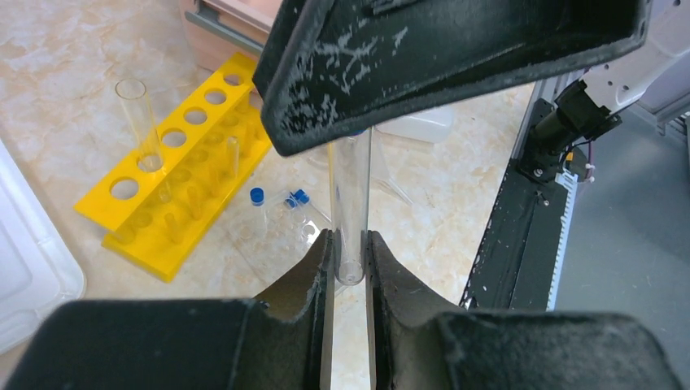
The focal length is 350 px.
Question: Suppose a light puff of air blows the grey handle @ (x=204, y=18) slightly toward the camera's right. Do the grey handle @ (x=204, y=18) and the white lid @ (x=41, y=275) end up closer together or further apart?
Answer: further apart

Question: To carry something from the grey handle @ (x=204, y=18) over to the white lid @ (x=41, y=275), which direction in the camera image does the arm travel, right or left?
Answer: left

